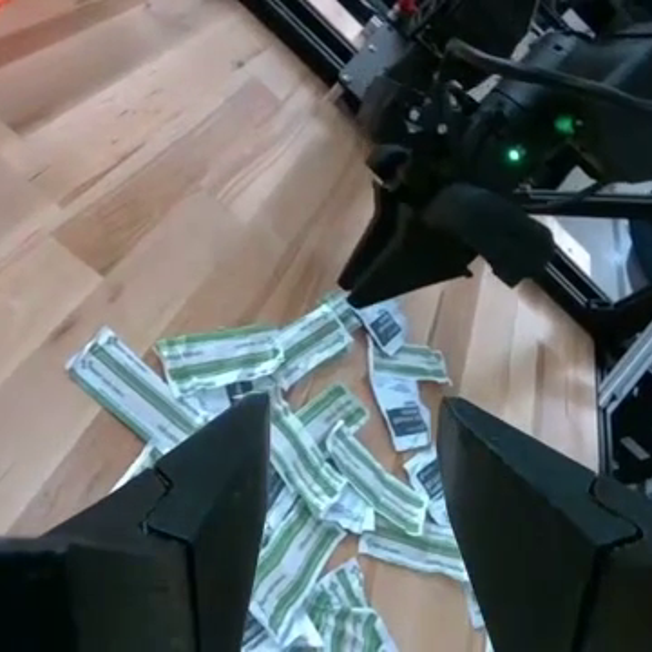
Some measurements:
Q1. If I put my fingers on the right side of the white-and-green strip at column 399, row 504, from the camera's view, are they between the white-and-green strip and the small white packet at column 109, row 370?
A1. no

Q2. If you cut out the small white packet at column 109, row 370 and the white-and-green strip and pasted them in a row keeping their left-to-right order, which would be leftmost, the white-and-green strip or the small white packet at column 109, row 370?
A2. the small white packet

